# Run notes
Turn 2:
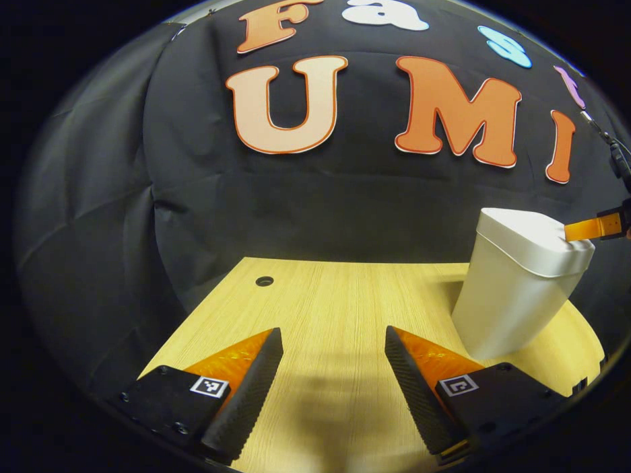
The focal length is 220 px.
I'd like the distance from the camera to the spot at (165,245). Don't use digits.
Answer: Fifty-six centimetres.
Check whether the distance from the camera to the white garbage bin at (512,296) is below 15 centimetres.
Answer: Nope.
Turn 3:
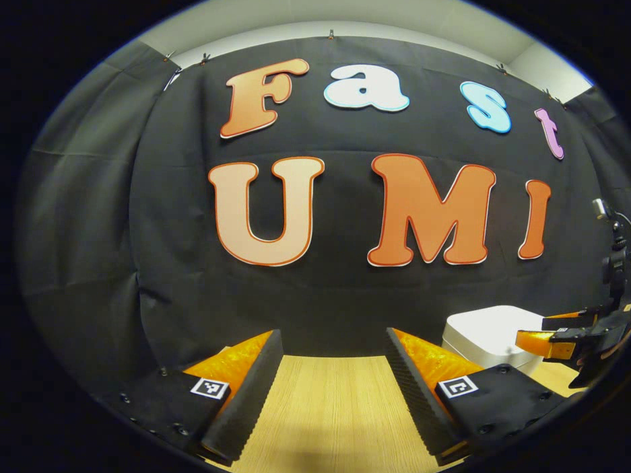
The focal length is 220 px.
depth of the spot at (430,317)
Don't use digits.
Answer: Fifty-five centimetres.
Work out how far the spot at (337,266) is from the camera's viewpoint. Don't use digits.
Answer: Fifty-six centimetres.
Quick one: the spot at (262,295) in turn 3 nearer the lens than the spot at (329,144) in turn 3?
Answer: Nope.
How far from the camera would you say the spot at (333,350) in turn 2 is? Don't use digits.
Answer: Thirty-nine centimetres.
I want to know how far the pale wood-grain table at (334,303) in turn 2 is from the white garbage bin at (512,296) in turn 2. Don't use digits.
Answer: Forty-three centimetres.
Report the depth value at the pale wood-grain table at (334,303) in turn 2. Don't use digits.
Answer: Fifty-five centimetres.
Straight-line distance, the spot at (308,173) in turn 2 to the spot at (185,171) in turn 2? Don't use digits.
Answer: Thirty-seven centimetres.
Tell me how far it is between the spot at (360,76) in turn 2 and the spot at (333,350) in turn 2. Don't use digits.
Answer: Seventy-two centimetres.
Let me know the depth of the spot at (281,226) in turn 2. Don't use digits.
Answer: Sixty-six centimetres.
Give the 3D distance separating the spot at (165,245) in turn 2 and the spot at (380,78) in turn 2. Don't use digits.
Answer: Eighty centimetres.
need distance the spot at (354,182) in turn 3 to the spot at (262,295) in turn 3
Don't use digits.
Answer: Forty-four centimetres.
